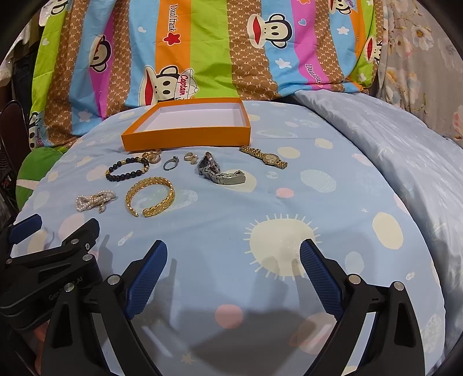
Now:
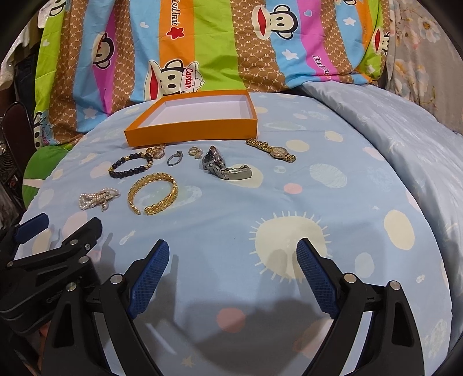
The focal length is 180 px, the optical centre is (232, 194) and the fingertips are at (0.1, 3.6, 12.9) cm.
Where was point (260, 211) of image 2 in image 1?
[254, 214]
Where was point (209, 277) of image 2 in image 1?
[206, 277]
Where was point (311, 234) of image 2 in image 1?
[303, 235]
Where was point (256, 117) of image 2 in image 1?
[249, 125]
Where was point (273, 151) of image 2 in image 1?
[266, 158]
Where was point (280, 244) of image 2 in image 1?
[274, 245]
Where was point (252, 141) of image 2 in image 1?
[246, 148]
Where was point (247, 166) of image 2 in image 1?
[241, 171]
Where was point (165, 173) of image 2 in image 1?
[162, 177]
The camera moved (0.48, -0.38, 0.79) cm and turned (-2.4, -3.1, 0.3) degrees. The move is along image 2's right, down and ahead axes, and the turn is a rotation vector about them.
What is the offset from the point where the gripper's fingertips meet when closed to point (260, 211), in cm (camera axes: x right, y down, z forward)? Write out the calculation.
Match in image 1: (254, 214)
Lens distortion: small
With the camera's turn undone = (254, 214) rotated by (2.4, 3.1, -0.3) degrees = (264, 206)
Shift in y = 206 − 211 = -5 px, too small to triangulate
Depth by eye ≈ 16.0 cm
Right of the camera = (x − centre x) × depth / focal length = (260 − 232) × 16.0 / 180 = 2.5 cm
Down from the camera = (y − centre y) × depth / focal length = (211 − 194) × 16.0 / 180 = 1.5 cm
From the fingertips = (right, down, depth) − fingertips = (2.5, 1.5, 16.0) − (0.1, 3.6, 12.9) = (2.4, -2.1, 3.1) cm
If I closed now, would that point be between the fingertips? no
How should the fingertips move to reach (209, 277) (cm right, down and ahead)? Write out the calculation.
Match in image 1: (206, 277)
Lens distortion: small
With the camera's turn undone = (206, 277) rotated by (2.4, 3.1, -0.3) degrees = (217, 268)
Shift in y = 268 − 277 = -9 px, too small to triangulate
Depth by eye ≈ 12.1 cm
Right of the camera ≈ -1.6 cm
Down from the camera ≈ 6.1 cm
From the fingertips = (right, down, depth) − fingertips = (-1.6, 6.1, 12.1) − (0.1, 3.6, 12.9) = (-1.7, 2.5, -0.8) cm
If I closed now, would that point be between the fingertips? no
